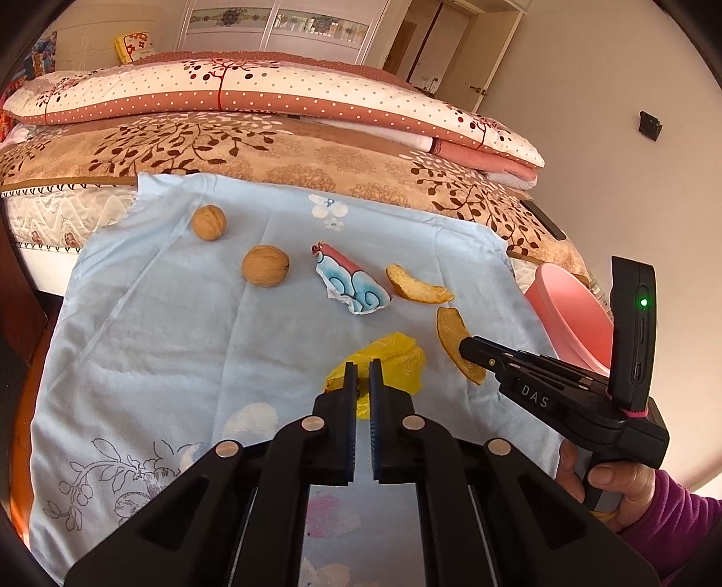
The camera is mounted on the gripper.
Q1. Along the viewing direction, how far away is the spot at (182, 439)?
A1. About 123 millimeters from the camera.

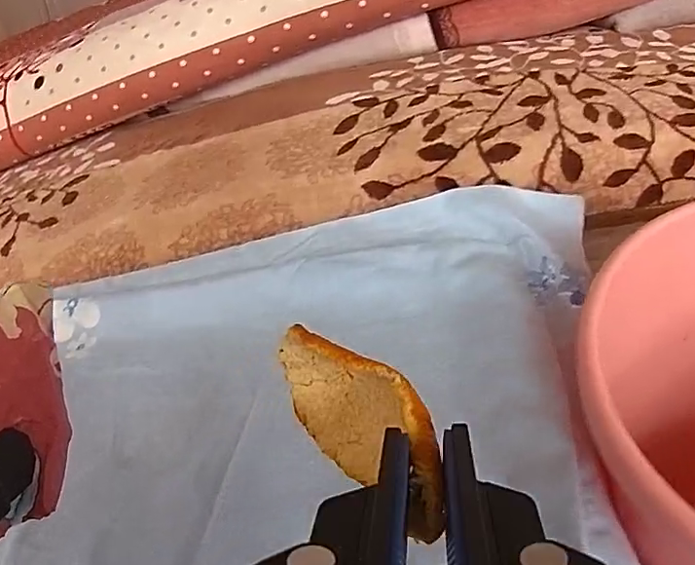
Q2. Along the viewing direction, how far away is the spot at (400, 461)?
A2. About 108 millimeters from the camera.

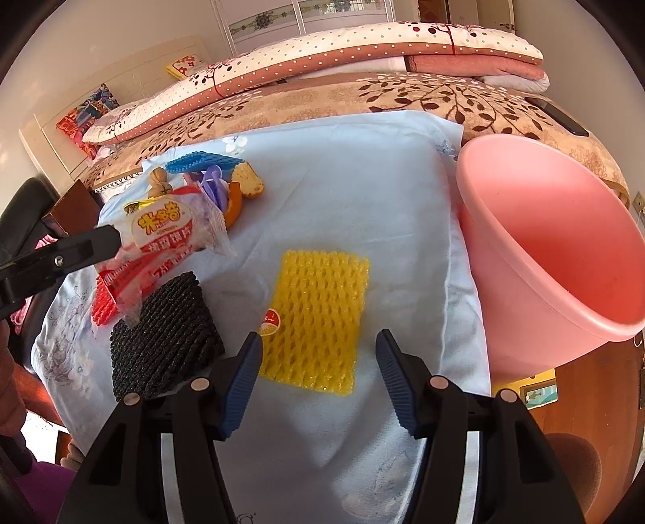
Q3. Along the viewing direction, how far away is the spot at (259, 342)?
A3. About 113 millimeters from the camera.

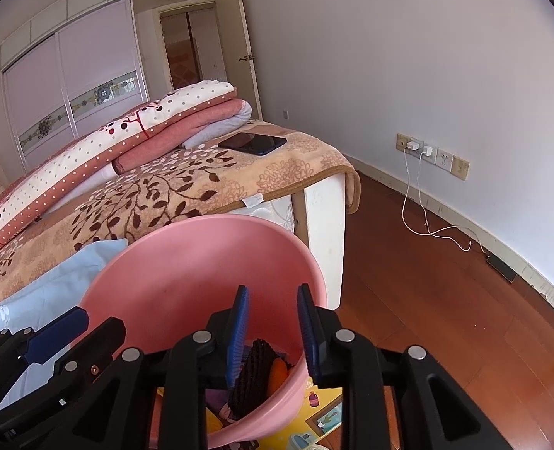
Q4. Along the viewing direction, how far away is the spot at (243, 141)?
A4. About 485 millimeters from the camera.

